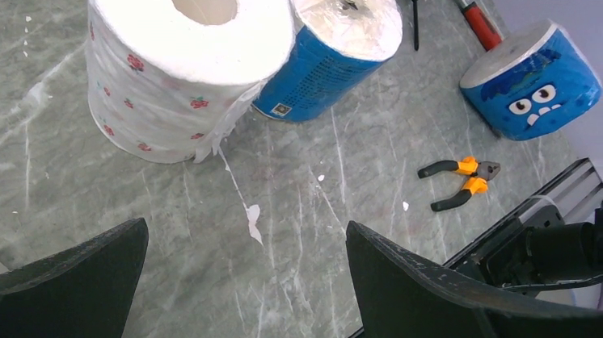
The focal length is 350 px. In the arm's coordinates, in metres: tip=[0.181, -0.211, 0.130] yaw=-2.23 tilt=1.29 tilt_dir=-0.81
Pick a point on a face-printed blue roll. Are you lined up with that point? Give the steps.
Face-printed blue roll: pixel (539, 95)
Going straight down, the gripper lands at: (175, 263)
Gap right in the image ≈ 0.379 m
Gap up in the image ≈ 0.206 m
Image right, in the arm's axes = (cos(yaw), sin(yaw)) = (cos(-2.23), sin(-2.23)) = (-0.612, -0.790)
Image up, in the arm's axes = (-sin(yaw), cos(yaw)) = (0.790, -0.612)
Move = gap right × image right + gap up × image up = 0.379 × (-0.612, -0.790) + 0.206 × (0.790, -0.612) = (-0.069, -0.425) m
Goal = tip + move = (0.181, -0.211) + (-0.069, -0.425) = (0.112, -0.636) m
Distance to move = √((-0.069)² + (-0.425)²) = 0.431 m
Lined up (within 0.02 m)? 0.431 ≥ 0.02, so no
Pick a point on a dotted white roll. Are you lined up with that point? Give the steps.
Dotted white roll: pixel (190, 47)
Going straight down, the gripper lands at: (175, 263)
Gap right in the image ≈ -0.031 m, ignoring height (the point only appears right of the landing spot because of the viewpoint)
Gap up in the image ≈ 0.085 m
Image right, in the arm's axes = (cos(yaw), sin(yaw)) = (cos(-2.23), sin(-2.23)) = (-0.612, -0.790)
Image up, in the arm's axes = (-sin(yaw), cos(yaw)) = (0.790, -0.612)
Move = gap right × image right + gap up × image up = -0.031 × (-0.612, -0.790) + 0.085 × (0.790, -0.612) = (0.086, -0.028) m
Goal = tip + move = (0.181, -0.211) + (0.086, -0.028) = (0.267, -0.239) m
Distance to move = √(0.086² + (-0.028)²) = 0.090 m
Lined up (within 0.02 m)? 0.090 ≥ 0.02, so no
